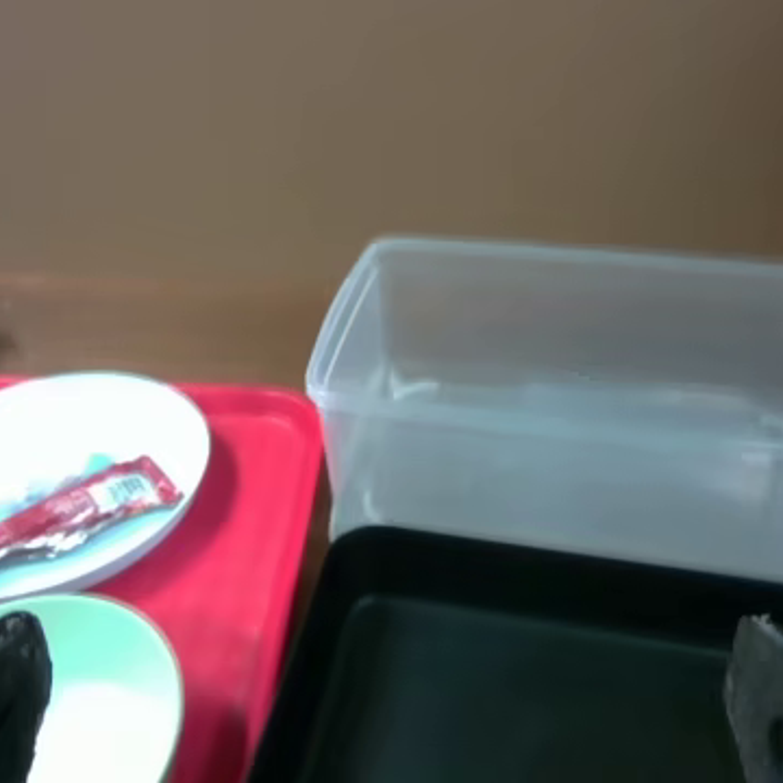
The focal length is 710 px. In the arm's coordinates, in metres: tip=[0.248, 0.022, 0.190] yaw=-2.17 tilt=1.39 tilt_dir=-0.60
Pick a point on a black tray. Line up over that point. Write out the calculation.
Black tray: pixel (507, 664)
Where the gripper would land: below the picture
Gap right in the picture ≈ 0.053 m
Gap up in the picture ≈ 0.130 m
Picture right, in the arm's axes = (cos(yaw), sin(yaw)) = (cos(-2.17), sin(-2.17)) = (-0.564, -0.826)
Picture up, in the arm's axes = (-sin(yaw), cos(yaw)) = (0.826, -0.564)
Move = gap right × picture right + gap up × picture up = 0.053 × (-0.564, -0.826) + 0.130 × (0.826, -0.564) = (0.077, -0.117) m
Goal = tip + move = (0.248, 0.022) + (0.077, -0.117) = (0.325, -0.095) m
Length of the move = √(0.077² + (-0.117)²) = 0.140 m
Lined up before moving (within 0.02 m)? 0.140 ≥ 0.02, so no
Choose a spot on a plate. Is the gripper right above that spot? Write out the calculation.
Plate: pixel (61, 425)
Where the gripper would land: below the picture
Gap right in the picture ≈ -0.209 m
Gap up in the picture ≈ 0.292 m
Picture right, in the arm's axes = (cos(yaw), sin(yaw)) = (cos(-2.17), sin(-2.17)) = (-0.564, -0.826)
Picture up, in the arm's axes = (-sin(yaw), cos(yaw)) = (0.826, -0.564)
Move = gap right × picture right + gap up × picture up = -0.209 × (-0.564, -0.826) + 0.292 × (0.826, -0.564) = (0.359, 0.008) m
Goal = tip + move = (0.248, 0.022) + (0.359, 0.008) = (0.607, 0.030) m
Length of the move = √(0.359² + 0.008²) = 0.359 m
Lined up (within 0.02 m)? 0.359 ≥ 0.02, so no
